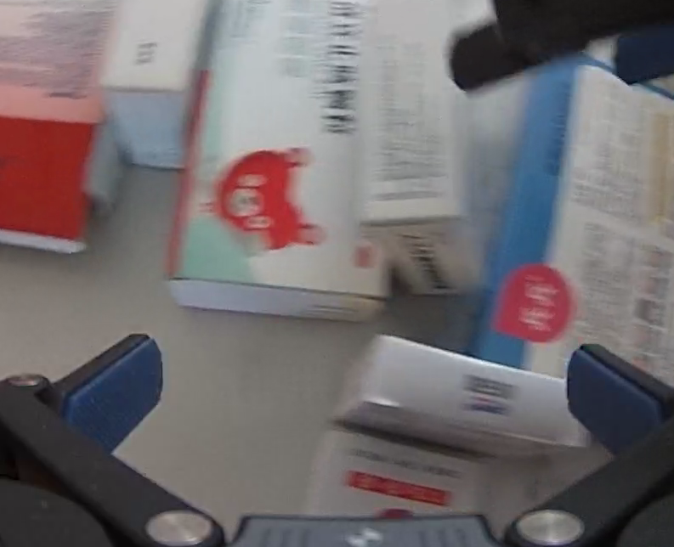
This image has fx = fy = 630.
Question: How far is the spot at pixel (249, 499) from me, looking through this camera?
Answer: 23.6 cm

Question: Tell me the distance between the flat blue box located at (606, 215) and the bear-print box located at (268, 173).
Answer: 13.8 cm

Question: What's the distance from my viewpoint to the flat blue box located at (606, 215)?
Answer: 24.6 cm

